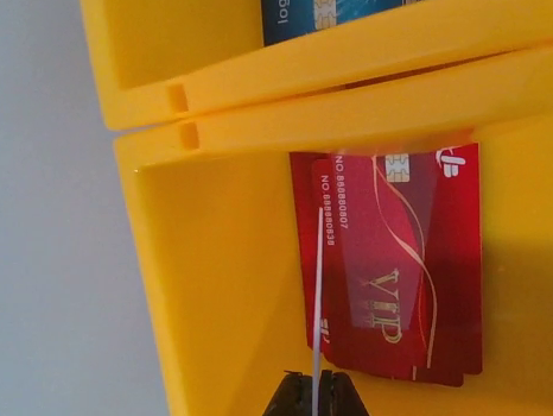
[INFO] depth reading for the spot at pixel (32, 93) (cm): 20.3
[INFO] spatial distance the spot at pixel (546, 221) to the spot at pixel (64, 114) (cm): 19.4
[INFO] farther-by the spot at pixel (393, 316) vs the spot at pixel (196, 104) (cm): 5.3
[INFO] the spot at pixel (546, 221) depth (from camera) (cm): 13.7
